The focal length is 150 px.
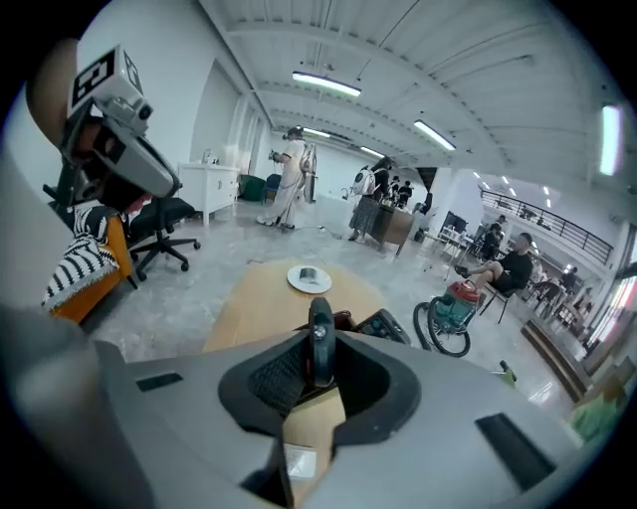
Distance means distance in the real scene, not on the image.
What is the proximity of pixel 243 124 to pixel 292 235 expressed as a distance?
3242 mm

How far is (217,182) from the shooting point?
176.2 cm

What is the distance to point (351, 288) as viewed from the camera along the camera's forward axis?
1.739ft

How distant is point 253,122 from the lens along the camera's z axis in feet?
10.183

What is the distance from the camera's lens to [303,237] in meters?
2.202

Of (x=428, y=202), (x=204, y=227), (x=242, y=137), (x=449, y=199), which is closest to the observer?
(x=204, y=227)

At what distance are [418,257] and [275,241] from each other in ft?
8.983

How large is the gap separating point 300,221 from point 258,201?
5.710 ft

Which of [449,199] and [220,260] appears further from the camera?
[449,199]

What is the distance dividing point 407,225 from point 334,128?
13.213 feet

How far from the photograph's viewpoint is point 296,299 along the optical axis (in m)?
0.421

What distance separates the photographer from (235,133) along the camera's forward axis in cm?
254.1

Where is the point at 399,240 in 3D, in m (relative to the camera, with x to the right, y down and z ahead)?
(1.340, -0.271, 2.383)

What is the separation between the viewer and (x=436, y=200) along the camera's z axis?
387.8cm

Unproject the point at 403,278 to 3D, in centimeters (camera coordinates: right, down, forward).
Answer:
(106.2, 29.4, 178.0)

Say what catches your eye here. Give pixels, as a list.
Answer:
- slim black plastic remote control (320, 343)

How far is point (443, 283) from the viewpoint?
6.374 ft

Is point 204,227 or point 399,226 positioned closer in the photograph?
point 204,227
